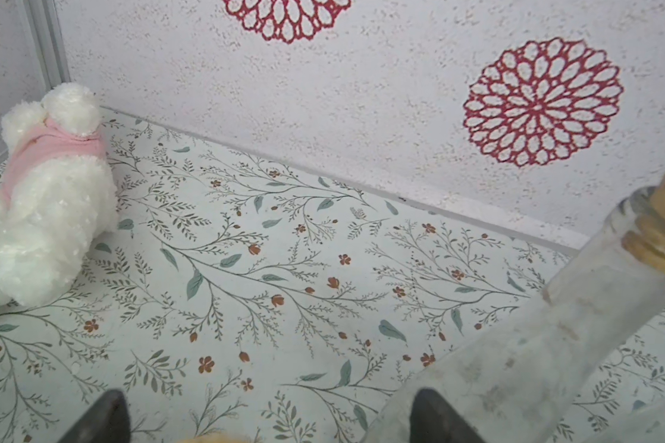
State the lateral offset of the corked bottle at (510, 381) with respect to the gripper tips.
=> Right: 107 millimeters.
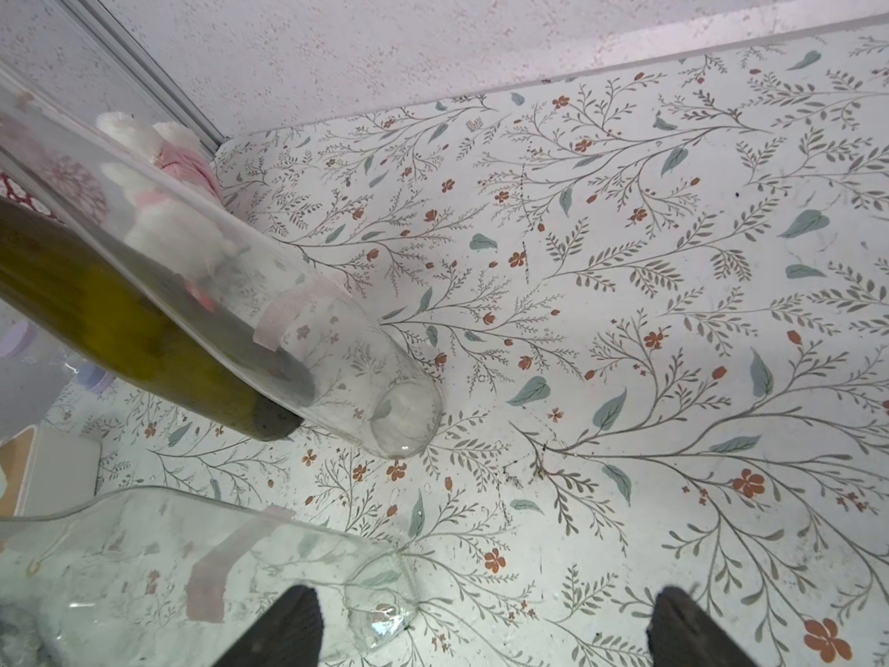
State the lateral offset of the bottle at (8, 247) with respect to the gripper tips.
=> Left: 266 millimeters.
